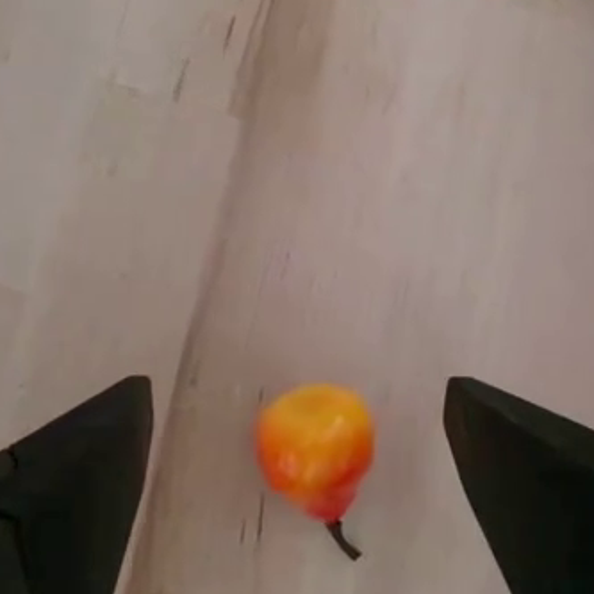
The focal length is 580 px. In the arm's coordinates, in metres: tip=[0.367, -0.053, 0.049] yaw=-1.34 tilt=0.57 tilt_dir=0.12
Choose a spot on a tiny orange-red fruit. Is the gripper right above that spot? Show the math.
Tiny orange-red fruit: at (316, 448)
Where the gripper would land: (284, 413)
Error right in the picture ≈ 0.007 m
Error up in the picture ≈ -0.009 m
Picture right, in the arm's axes = (cos(yaw), sin(yaw)) = (cos(-1.34), sin(-1.34)) = (0.229, -0.973)
Picture up, in the arm's axes = (-sin(yaw), cos(yaw)) = (0.973, 0.229)
Move = error right × picture right + error up × picture up = 0.007 × (0.229, -0.973) + (-0.009) × (0.973, 0.229) = (-0.007, -0.009) m
Goal = tip + move = (0.367, -0.053) + (-0.007, -0.009) = (0.360, -0.062) m
Distance to move = √((-0.007)² + (-0.009)²) = 0.011 m
Lined up (within 0.02 m)? 0.011 < 0.02, so yes
